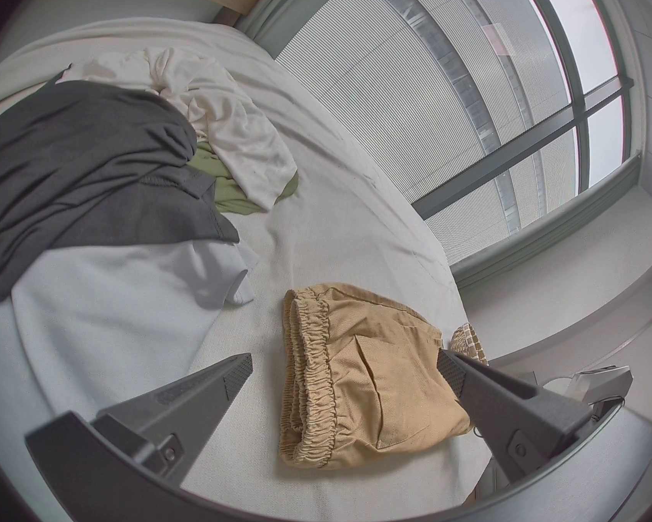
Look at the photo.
Prompt: Need the closer of point <259, 416> and point <365, 116> to the camera.
Response: Point <259, 416>

Prompt: Need the closer of point <273, 279> and point <497, 296> to the camera.
Response: Point <273, 279>

Prompt: Need the closer of point <422, 367> and point <235, 387> to the camera.
Response: Point <235, 387>

